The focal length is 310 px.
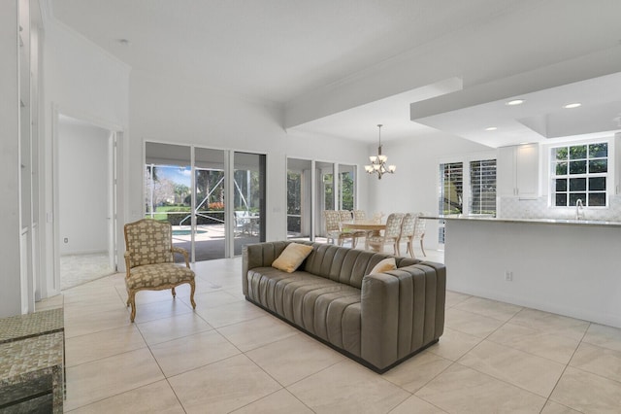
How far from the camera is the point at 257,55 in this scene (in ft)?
15.3

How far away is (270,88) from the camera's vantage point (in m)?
6.06

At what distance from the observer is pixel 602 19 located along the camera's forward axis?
3.08 metres

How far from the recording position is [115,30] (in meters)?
4.03

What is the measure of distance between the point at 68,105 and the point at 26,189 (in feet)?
6.96

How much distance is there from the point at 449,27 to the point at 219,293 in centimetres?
449

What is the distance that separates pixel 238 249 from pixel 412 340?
4955 mm

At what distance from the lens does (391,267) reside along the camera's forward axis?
2674 mm

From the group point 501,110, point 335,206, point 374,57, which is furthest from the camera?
point 335,206

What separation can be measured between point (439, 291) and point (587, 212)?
15.2 ft

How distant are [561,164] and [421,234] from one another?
2.84 metres

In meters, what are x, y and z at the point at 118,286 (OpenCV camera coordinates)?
(-2.73, 1.13, 4.41)

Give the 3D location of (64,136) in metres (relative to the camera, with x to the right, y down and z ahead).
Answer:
(-5.35, -1.53, 6.72)

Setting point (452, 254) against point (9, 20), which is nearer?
point (9, 20)

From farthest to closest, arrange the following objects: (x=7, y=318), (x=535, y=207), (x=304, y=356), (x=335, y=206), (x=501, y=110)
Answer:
(x=335, y=206) > (x=535, y=207) > (x=501, y=110) > (x=304, y=356) > (x=7, y=318)

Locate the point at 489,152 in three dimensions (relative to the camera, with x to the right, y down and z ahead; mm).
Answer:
(3904, -1196, 6734)

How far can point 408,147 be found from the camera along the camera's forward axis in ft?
27.3

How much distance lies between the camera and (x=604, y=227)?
3096mm

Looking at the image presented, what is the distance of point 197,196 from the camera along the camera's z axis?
605cm

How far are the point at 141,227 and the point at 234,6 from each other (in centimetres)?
281

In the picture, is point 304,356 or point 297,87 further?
point 297,87

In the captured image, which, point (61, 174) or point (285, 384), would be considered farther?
point (61, 174)

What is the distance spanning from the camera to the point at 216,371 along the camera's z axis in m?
2.25
